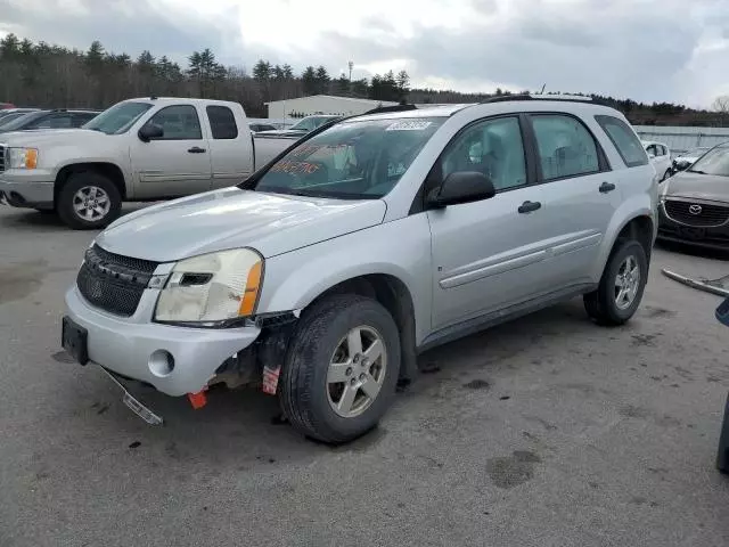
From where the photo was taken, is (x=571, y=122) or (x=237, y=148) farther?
(x=237, y=148)

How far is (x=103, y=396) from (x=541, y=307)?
2.96 m

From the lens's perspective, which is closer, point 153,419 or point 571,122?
point 153,419

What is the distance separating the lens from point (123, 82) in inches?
2943

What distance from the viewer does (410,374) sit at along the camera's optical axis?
12.3 ft

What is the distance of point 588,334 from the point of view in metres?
5.28

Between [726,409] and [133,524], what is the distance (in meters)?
2.73

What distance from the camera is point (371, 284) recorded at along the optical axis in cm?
363

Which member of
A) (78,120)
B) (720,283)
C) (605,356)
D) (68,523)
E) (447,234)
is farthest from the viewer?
(78,120)

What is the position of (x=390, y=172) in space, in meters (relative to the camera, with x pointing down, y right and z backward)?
(-0.60, 0.15, -3.86)

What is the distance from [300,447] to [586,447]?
1.49m

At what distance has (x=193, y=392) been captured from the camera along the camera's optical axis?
9.67 ft

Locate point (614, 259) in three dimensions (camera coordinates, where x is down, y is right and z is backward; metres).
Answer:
(-0.11, 1.99, -5.18)

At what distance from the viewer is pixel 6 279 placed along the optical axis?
255 inches

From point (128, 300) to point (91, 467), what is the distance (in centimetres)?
81

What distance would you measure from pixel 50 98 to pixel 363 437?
7541 centimetres

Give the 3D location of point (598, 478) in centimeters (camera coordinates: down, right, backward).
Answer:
(97, 112, -311)

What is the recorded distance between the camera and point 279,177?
448 cm

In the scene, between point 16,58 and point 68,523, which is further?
point 16,58

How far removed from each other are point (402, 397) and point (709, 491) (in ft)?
5.54

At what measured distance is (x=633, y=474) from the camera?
315 cm

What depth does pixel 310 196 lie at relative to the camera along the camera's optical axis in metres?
3.94

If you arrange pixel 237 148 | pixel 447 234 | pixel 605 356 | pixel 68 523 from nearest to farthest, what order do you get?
pixel 68 523, pixel 447 234, pixel 605 356, pixel 237 148
